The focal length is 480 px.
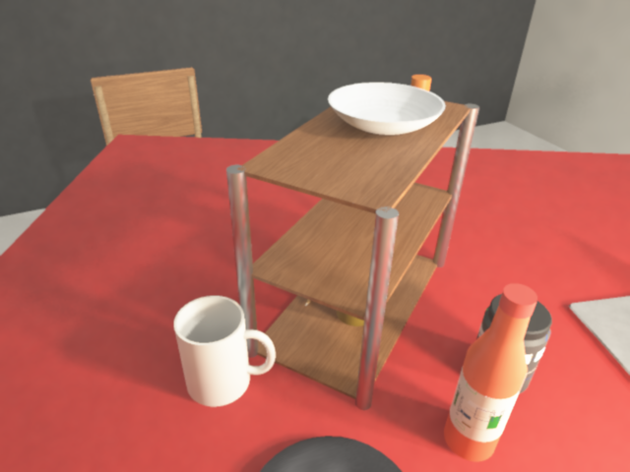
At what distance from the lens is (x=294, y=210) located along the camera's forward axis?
0.99 meters

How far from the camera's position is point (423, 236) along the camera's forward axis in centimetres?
66.5

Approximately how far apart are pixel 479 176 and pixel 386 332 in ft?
1.92

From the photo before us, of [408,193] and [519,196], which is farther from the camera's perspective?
[519,196]

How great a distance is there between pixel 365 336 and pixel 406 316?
0.22 m

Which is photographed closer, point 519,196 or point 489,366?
point 489,366

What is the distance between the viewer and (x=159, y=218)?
955 millimetres

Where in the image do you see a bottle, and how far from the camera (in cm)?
(490, 378), 47.4 cm

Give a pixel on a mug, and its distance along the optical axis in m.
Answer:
(218, 361), 0.559 m

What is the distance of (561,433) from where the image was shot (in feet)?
1.92

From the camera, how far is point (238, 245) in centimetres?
55.9

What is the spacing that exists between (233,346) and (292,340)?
145mm

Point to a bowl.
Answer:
[386,107]

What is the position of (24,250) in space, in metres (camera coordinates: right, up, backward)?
(-0.524, -0.026, -0.862)

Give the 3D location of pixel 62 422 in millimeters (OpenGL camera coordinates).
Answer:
(-307, -227, -582)

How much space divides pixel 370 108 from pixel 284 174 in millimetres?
215

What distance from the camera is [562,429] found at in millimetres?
588

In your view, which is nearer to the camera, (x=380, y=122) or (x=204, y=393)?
(x=380, y=122)

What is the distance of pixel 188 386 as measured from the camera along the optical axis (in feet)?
1.99

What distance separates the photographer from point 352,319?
2.315ft
